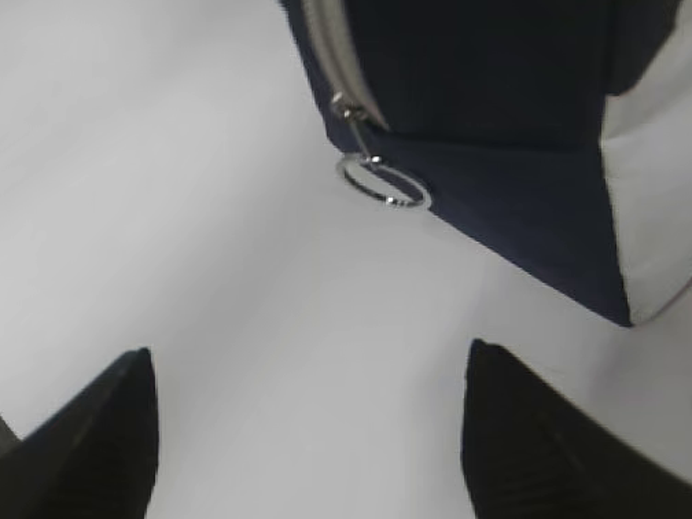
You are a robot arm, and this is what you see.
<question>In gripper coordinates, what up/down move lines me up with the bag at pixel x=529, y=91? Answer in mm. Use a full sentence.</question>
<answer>The up/down offset of the bag at pixel x=529, y=91 from the tool axis, in the end effector's frame, is 46 mm up.</answer>
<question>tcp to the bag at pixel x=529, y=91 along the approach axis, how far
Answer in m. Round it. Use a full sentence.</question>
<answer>The gripper's remaining advance to be level with the bag at pixel x=529, y=91 is 0.04 m.</answer>
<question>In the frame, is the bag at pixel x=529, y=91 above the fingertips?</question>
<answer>Yes.</answer>
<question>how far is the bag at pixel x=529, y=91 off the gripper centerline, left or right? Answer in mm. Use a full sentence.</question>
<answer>The left/right gap between the gripper fingers and the bag at pixel x=529, y=91 measures 45 mm right.</answer>
